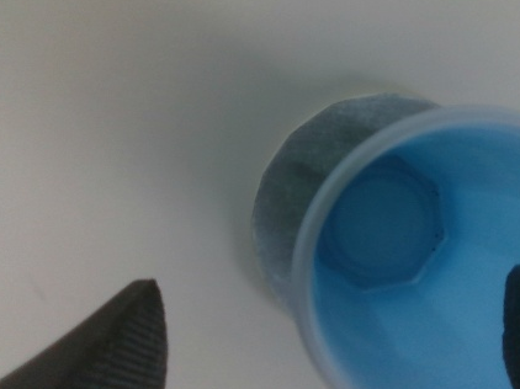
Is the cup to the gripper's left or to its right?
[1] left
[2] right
[2] right
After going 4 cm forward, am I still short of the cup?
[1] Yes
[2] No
[1] Yes
